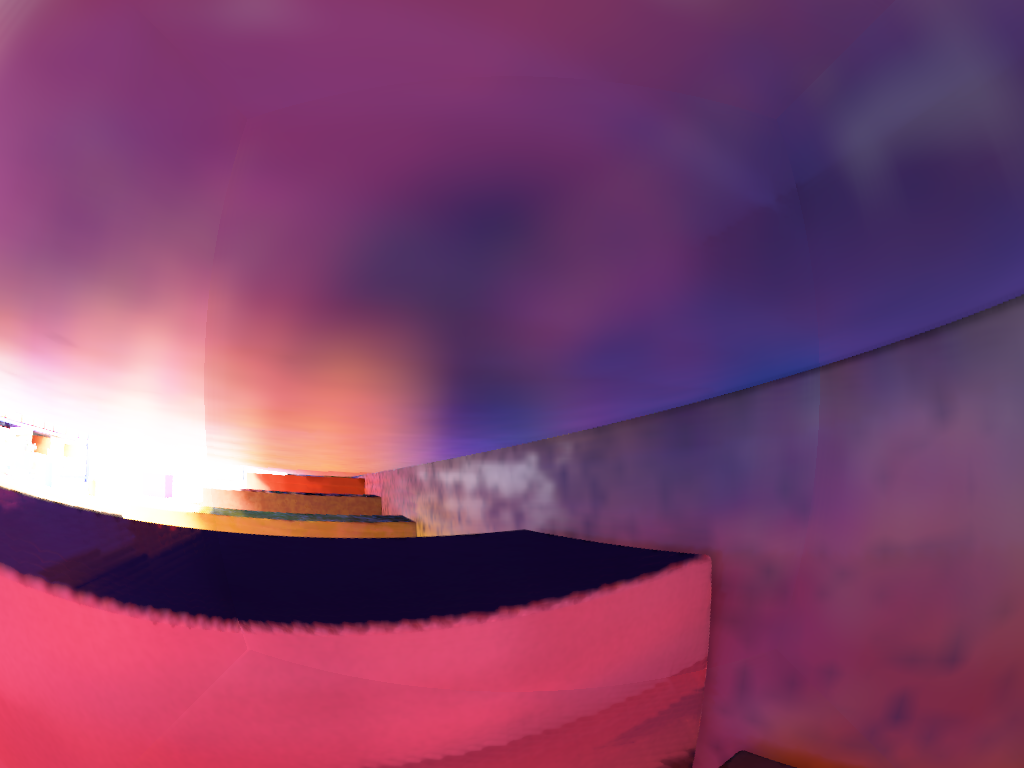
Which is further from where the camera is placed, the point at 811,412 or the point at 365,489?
the point at 365,489

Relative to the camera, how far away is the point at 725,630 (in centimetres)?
25.2

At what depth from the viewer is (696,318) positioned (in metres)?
0.141

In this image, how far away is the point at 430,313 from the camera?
5.19 inches

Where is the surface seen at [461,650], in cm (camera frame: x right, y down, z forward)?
(-2.6, 13.7, 16.8)

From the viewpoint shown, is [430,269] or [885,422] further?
[885,422]

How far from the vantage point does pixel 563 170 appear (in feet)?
0.224

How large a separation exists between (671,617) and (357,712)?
0.213 metres

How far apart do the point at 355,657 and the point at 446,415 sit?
216mm

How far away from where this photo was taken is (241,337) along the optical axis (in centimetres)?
13.8

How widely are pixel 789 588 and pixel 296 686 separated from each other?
32.0 cm

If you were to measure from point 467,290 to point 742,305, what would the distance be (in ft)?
0.331

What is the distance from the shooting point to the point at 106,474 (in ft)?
15.173

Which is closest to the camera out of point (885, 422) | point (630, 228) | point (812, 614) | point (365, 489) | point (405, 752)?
point (630, 228)

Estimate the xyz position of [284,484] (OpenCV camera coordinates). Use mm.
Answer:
(-1816, 802, 2696)

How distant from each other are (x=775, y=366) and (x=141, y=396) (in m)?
0.488

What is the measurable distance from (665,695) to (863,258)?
0.302 m

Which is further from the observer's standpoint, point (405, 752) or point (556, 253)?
point (405, 752)

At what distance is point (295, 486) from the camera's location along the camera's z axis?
2.733 m

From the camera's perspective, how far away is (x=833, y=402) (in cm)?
20.5

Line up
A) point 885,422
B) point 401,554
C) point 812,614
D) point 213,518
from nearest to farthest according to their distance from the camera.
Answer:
point 885,422
point 812,614
point 401,554
point 213,518

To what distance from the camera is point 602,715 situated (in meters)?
0.189

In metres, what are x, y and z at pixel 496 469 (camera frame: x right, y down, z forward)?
(-0.028, 0.155, 0.698)
